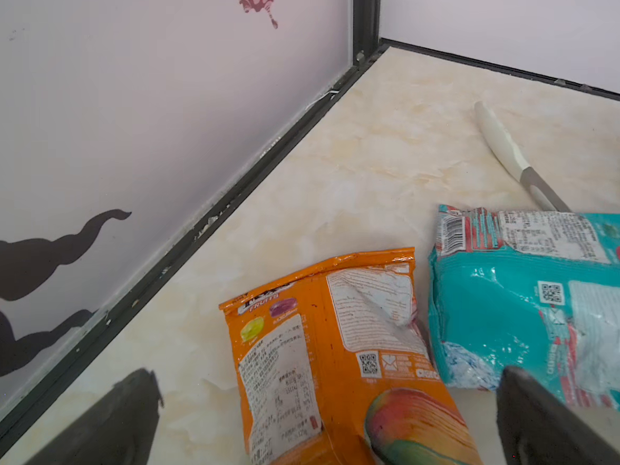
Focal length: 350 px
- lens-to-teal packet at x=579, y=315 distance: 193 millimeters
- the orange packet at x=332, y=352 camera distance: 185 millimeters
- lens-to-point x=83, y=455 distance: 74 millimeters
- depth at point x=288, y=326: 204 millimeters
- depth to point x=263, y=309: 225 millimeters
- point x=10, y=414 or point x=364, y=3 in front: point x=10, y=414
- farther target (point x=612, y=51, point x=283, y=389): point x=612, y=51
